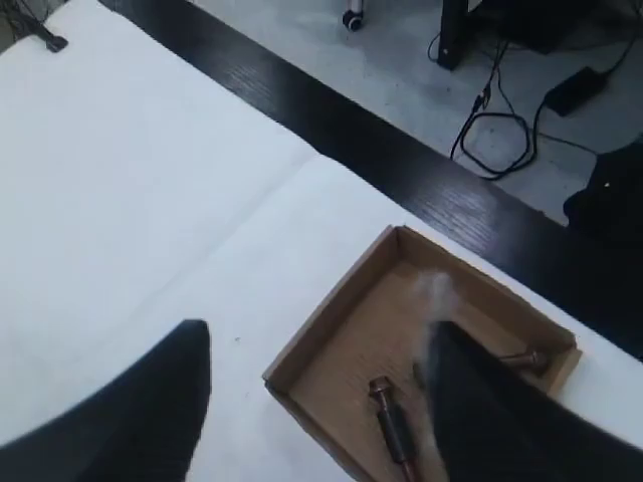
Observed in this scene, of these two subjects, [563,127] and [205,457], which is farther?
[563,127]

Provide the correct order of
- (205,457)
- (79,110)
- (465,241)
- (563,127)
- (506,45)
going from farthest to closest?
(506,45) → (563,127) → (79,110) → (465,241) → (205,457)

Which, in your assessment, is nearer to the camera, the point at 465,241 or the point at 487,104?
the point at 465,241

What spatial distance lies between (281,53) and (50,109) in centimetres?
123.5

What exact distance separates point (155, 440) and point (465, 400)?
56mm

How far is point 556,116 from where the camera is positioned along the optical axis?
1430 mm

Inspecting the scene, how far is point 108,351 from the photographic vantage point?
16.18 inches

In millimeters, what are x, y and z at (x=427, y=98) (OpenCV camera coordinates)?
(324, -372, 1528)

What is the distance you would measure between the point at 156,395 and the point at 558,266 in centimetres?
39.3

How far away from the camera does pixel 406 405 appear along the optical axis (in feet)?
1.193

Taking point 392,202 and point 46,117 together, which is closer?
point 392,202

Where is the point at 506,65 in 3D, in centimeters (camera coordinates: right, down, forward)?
(57.6, -47.9, 155.0)

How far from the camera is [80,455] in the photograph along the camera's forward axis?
0.064 metres

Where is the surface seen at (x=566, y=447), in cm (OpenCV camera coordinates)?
(3.3, 3.1, 6.8)

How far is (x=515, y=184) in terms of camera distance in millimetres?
1346

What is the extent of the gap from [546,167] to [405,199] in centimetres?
105.9

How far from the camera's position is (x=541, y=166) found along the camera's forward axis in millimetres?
1363

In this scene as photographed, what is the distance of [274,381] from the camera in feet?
1.163

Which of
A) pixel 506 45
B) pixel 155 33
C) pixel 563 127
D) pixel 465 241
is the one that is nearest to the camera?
pixel 465 241

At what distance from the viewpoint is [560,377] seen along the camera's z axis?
0.328 meters

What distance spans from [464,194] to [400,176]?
61mm

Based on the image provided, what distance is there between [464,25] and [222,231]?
1284mm

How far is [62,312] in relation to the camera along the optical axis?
0.434 metres
